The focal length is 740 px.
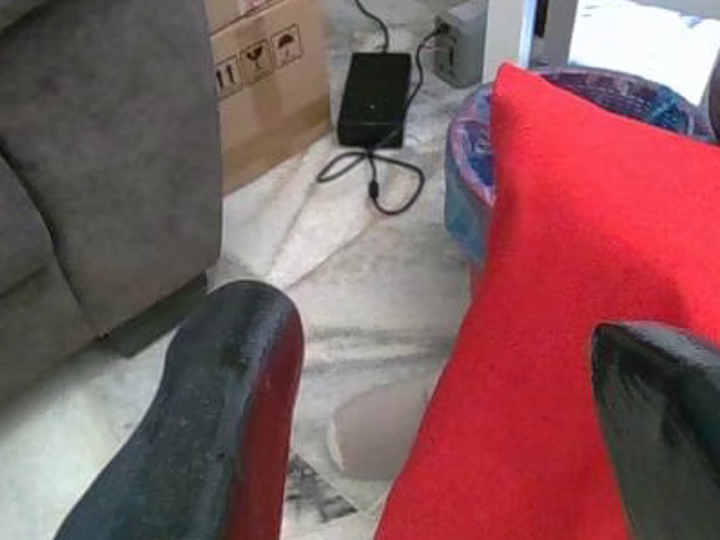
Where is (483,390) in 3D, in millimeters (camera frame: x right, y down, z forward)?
(70, 69, 415)

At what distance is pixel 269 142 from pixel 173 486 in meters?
1.004

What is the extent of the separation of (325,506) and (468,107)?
428 mm

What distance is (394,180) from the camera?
1044 mm

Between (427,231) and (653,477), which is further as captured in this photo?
(427,231)

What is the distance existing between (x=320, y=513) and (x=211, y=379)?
27.73 inches

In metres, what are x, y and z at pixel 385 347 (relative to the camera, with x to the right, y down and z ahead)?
(0.030, 0.091, 0.869)

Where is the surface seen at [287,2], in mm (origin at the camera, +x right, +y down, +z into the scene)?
(-91, -336, 940)

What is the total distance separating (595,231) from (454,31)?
83.7cm

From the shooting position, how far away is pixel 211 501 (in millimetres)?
61

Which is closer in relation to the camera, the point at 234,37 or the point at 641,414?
the point at 641,414

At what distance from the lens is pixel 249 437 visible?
70 millimetres

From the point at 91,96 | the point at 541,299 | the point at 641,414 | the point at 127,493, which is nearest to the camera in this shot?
the point at 127,493

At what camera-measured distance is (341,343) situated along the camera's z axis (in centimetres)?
87.4

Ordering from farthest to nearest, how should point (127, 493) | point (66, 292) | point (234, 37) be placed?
1. point (234, 37)
2. point (66, 292)
3. point (127, 493)

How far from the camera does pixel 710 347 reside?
0.086 m

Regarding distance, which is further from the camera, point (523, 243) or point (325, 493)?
point (325, 493)

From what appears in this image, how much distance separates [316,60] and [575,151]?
0.727 meters

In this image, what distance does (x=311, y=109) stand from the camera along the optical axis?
106.8 cm

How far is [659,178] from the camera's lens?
328 mm

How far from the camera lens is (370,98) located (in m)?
1.104

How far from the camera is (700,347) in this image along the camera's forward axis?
8.6 centimetres

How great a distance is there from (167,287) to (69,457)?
0.207 metres
